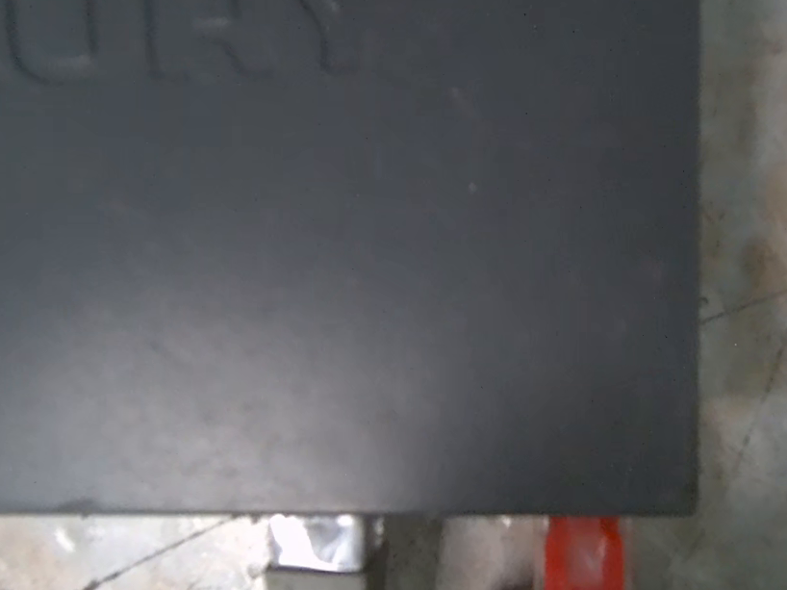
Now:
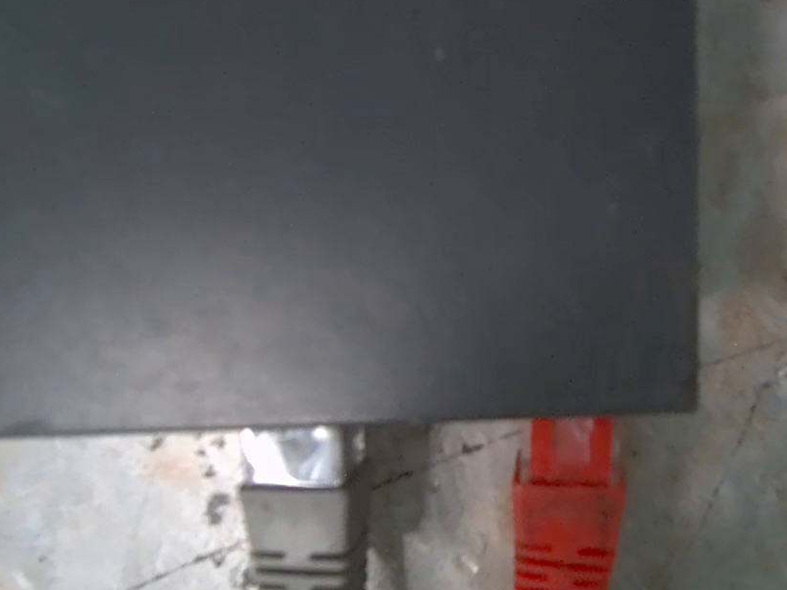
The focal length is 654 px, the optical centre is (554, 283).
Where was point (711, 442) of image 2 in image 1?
[739, 388]
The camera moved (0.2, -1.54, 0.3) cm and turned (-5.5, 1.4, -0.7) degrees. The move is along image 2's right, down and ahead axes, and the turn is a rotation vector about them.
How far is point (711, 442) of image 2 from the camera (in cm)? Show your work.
In image 1: (739, 388)
Lens distortion: small, but non-square pixels can throw off triangulation
Estimated depth ≈ 9.1 cm
